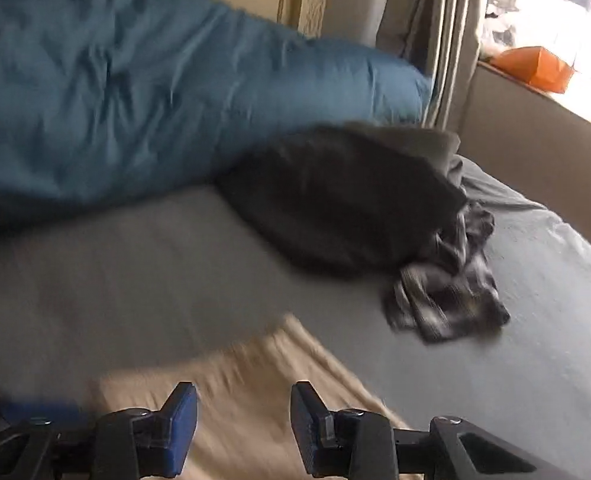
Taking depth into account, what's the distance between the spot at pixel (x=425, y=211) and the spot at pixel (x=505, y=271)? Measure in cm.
Just about 17.5 cm.
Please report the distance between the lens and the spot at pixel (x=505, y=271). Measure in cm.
About 58.4 cm from the camera.
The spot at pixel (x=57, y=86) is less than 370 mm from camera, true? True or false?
False.
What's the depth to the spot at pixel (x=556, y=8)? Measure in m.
It's about 1.649 m away.
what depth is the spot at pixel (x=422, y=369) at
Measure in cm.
It's roughly 41.5 cm from the lens.
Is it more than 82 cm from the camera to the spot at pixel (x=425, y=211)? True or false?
False.
